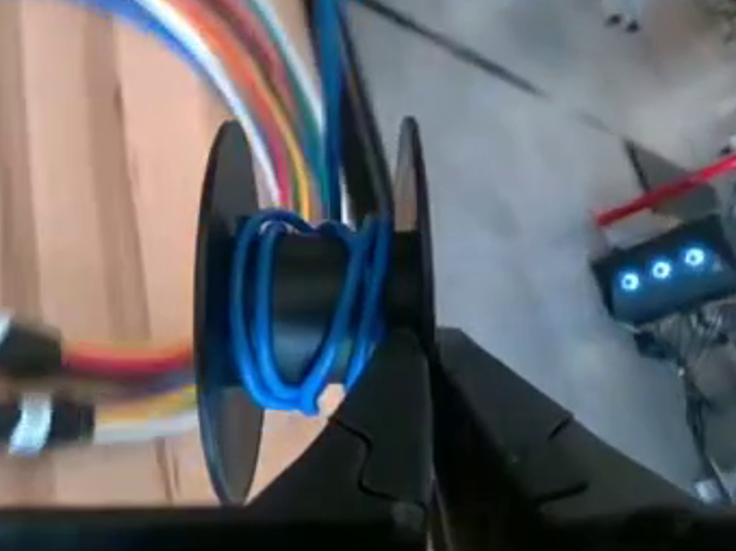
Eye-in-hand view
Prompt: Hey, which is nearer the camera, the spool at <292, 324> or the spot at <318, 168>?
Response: the spool at <292, 324>

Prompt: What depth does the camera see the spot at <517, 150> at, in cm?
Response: 265.1 centimetres

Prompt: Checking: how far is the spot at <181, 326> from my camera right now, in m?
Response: 0.291 metres

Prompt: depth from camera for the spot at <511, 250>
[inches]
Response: 91.0 inches

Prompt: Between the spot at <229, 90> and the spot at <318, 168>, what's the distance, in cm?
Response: 6.4 centimetres

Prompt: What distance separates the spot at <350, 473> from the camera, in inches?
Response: 2.5 inches

